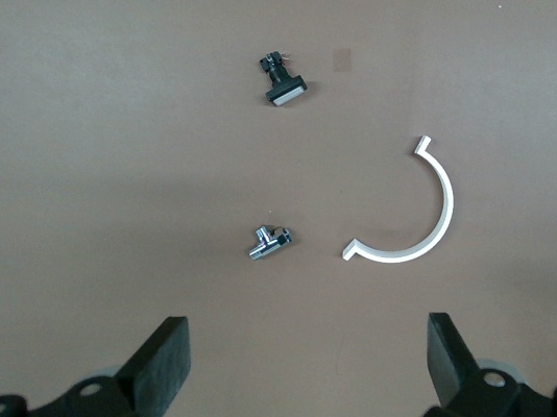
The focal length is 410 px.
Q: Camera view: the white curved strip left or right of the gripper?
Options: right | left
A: right
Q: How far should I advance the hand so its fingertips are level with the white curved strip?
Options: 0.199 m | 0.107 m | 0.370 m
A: 0.370 m
